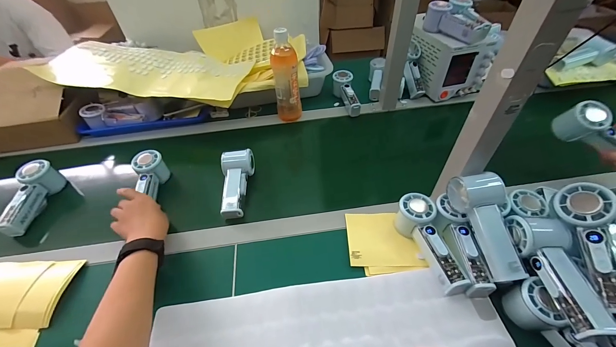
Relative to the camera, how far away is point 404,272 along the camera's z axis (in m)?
0.41

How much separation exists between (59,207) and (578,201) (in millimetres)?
923

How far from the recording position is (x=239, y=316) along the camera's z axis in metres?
0.38

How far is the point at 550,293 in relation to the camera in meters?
0.33

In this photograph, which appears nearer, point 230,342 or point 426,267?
point 230,342

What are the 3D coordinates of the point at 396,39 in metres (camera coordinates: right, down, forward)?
(0.197, -0.298, 0.591)

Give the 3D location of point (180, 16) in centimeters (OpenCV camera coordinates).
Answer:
(-38.0, -46.8, 79.0)

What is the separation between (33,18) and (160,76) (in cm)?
65.2

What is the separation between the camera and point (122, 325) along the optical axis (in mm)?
289

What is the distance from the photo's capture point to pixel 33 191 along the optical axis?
20.77 inches

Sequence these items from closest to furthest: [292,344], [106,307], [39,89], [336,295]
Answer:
[106,307] → [292,344] → [336,295] → [39,89]

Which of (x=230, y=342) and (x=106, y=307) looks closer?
(x=106, y=307)

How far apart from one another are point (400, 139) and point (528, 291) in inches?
22.16

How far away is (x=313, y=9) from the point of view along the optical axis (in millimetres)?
824

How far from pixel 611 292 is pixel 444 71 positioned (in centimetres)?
53.6

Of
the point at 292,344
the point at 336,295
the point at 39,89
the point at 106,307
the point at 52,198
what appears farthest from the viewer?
the point at 39,89

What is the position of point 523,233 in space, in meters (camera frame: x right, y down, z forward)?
(0.291, 0.081, 0.358)

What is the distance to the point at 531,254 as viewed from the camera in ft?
1.16

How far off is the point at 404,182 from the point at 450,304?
530 mm

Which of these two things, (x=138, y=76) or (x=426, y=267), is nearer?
(x=426, y=267)

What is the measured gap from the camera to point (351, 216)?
48.3 cm

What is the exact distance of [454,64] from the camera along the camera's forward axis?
2.107ft

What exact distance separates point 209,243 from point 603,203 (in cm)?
58.6
